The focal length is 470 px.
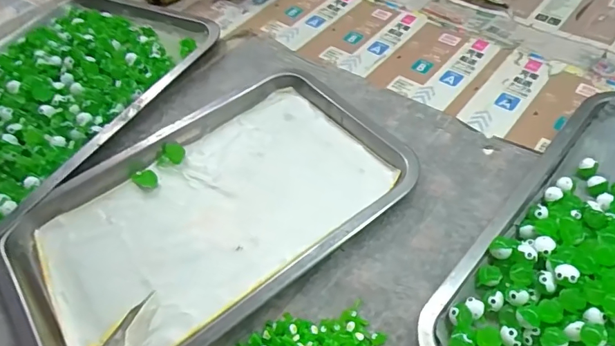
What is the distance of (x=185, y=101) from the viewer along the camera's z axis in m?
0.515

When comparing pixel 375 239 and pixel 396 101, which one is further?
pixel 396 101

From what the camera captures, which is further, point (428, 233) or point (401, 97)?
point (401, 97)

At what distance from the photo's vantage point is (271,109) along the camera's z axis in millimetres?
480

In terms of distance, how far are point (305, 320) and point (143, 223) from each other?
0.565 feet

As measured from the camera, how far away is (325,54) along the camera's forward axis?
0.525 m

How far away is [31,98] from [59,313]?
25.0 centimetres

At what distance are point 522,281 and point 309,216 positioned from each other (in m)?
0.173

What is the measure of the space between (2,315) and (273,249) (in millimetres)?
207

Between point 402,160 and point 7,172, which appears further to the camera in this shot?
point 7,172

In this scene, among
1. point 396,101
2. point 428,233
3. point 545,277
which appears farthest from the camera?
point 396,101

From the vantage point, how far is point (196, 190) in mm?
429

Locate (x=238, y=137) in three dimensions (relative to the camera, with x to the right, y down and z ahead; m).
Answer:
(-0.065, -0.034, 0.464)

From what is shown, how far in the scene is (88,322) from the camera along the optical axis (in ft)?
1.198

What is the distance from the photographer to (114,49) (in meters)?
0.555

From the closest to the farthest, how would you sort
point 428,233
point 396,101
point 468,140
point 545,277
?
point 545,277
point 428,233
point 468,140
point 396,101

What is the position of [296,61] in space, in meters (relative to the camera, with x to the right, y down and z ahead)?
(-0.009, -0.124, 0.522)

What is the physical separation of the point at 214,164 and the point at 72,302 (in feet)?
0.510

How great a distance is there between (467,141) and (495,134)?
27 mm

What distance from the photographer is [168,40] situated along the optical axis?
0.575 metres

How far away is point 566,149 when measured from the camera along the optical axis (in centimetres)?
37.1

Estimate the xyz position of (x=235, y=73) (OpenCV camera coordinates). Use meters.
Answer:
(-0.076, -0.108, 0.524)

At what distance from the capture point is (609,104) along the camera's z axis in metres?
0.393
